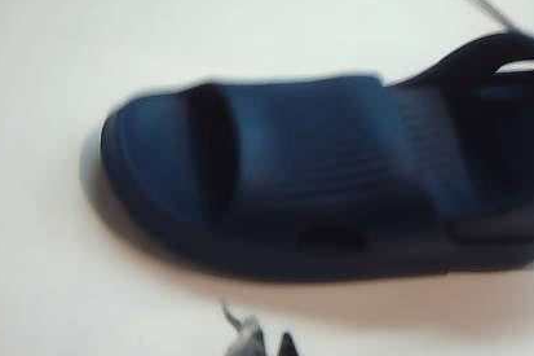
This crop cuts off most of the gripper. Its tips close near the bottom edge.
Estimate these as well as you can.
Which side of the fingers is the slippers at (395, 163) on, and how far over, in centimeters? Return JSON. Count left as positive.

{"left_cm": -4.1}

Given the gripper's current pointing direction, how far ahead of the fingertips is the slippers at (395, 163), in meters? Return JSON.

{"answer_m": 0.178}

